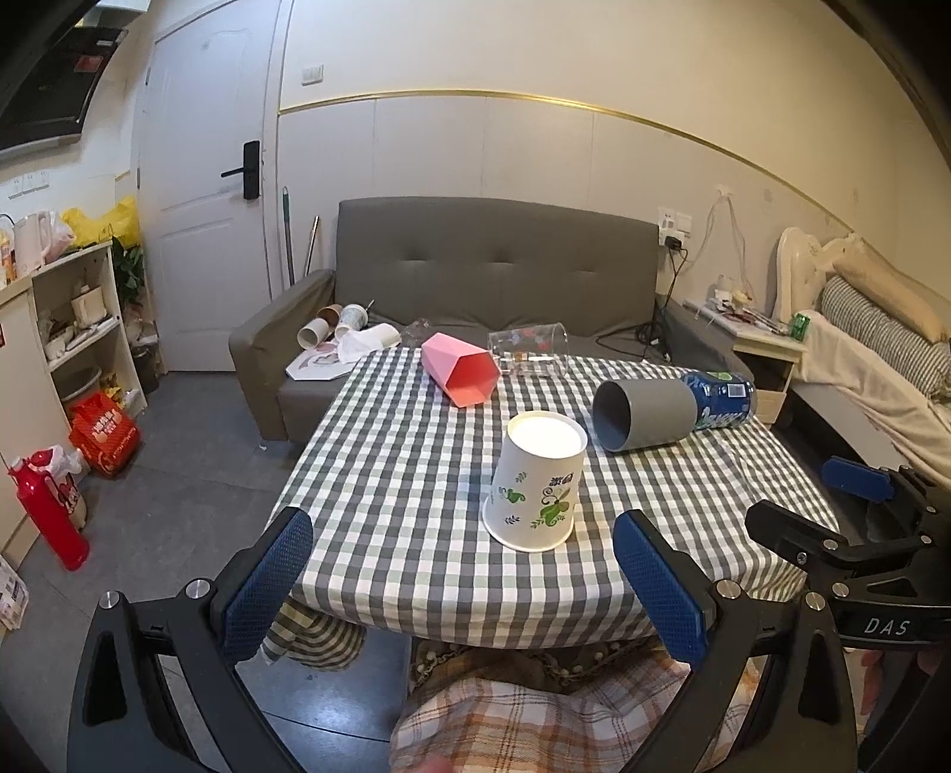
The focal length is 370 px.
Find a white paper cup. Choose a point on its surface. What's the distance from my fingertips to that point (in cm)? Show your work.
Where the fingertips would meet: pixel (461, 502), depth ~ 13.1 cm
White paper cup: pixel (529, 505), depth ~ 23.0 cm
Ahead = object depth - fingertip depth = 23.0 - 13.1 = 9.9 cm
Right of the fingertips ~ 4.4 cm
Down from the fingertips ~ 2.9 cm
Distance = sqrt(ahead**2 + right**2 + down**2) = sqrt(9.9**2 + 4.4**2 + 2.9**2) = 11.2 cm
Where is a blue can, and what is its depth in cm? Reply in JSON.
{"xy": [724, 398], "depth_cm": 35.5}
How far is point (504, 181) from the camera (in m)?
1.121
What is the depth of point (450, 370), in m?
0.386
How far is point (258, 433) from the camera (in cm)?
116.7
